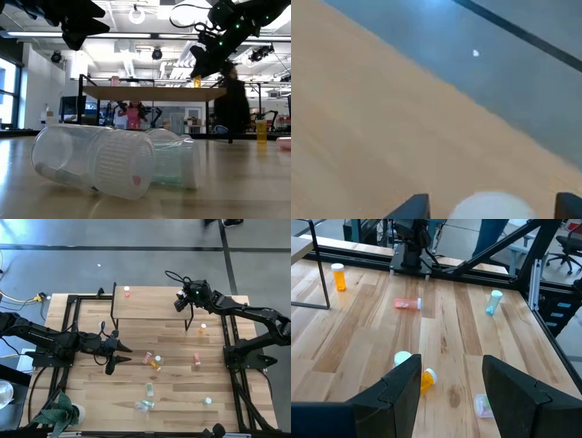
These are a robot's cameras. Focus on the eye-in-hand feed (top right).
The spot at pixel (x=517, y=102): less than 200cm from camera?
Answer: yes
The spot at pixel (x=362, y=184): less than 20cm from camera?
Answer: yes
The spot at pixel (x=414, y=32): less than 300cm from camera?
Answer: yes
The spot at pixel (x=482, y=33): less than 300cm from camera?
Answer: yes
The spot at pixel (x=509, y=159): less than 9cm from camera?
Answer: no
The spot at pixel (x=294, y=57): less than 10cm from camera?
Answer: no
